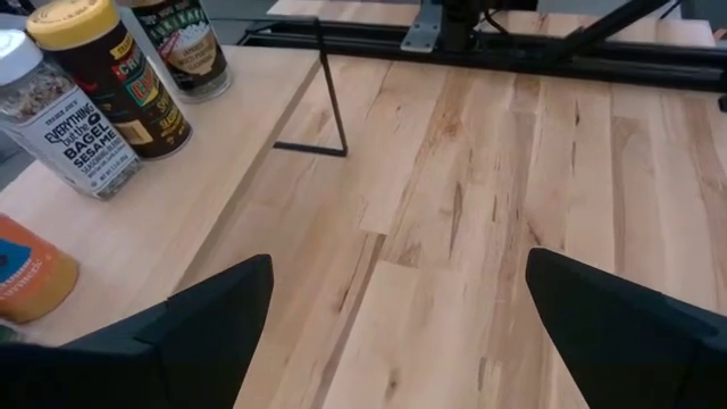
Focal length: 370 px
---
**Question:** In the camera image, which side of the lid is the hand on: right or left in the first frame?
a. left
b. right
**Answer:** b. right

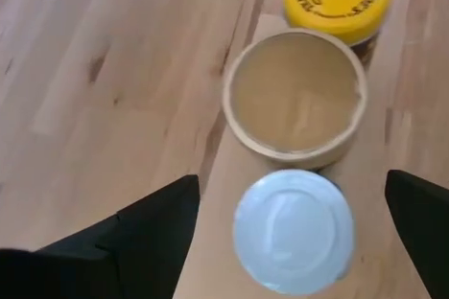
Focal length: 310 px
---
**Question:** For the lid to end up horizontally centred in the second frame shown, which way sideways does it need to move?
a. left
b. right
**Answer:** a. left

